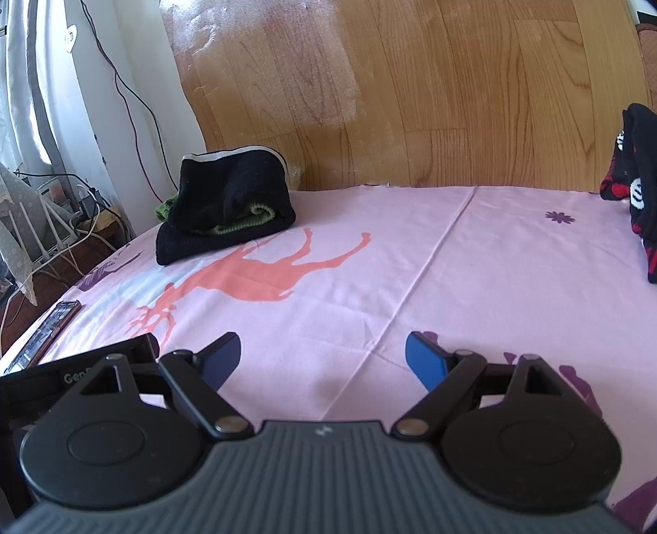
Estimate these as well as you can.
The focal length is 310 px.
Question: Order the spot at pixel <351, 362> and the spot at pixel <462, 215> by distance to the camera: which is closest?
A: the spot at pixel <462, 215>
B: the spot at pixel <351, 362>
Answer: B

Question: Depth ordering question: the spot at pixel <380, 143> in front of the spot at pixel <352, 299> relative to the camera?
A: No
B: Yes
Answer: A

Question: Along the viewing direction, how far away is the spot at pixel <391, 323>?
A: 43.0 cm
B: 22.6 cm
C: 155.5 cm
D: 81.8 cm
Answer: B

Question: Camera-to-spot at pixel <144, 122> range?
A: 56.1 cm
B: 26.6 cm
Answer: A

